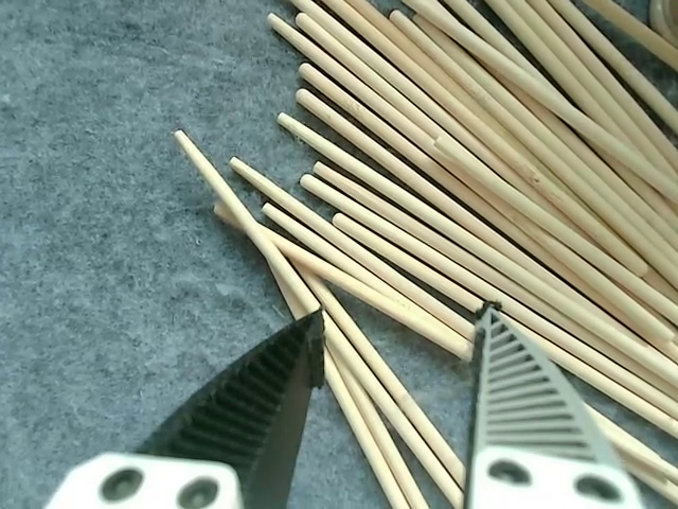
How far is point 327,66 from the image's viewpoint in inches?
7.37

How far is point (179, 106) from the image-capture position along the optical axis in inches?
7.58

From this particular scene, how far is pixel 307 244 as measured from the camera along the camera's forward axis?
0.18 metres

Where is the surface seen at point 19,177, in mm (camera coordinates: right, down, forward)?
(-129, -32, 194)

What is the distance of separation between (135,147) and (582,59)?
0.582 feet

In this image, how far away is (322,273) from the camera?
17.9cm

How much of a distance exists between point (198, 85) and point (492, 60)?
11.5 cm

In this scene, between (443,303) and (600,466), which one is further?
(443,303)

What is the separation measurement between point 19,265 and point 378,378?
0.486ft

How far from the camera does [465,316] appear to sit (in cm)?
18.1

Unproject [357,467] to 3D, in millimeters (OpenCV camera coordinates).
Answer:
(7, 79, 179)

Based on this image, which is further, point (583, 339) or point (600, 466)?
point (583, 339)

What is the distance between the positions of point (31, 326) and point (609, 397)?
0.22 meters

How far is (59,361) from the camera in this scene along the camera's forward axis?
0.19 m

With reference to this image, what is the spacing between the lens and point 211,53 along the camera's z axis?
0.19 meters

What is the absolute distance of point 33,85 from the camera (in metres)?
0.20

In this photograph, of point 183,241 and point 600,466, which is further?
point 183,241

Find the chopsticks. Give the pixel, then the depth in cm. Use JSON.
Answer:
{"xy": [456, 180], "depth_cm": 18.2}
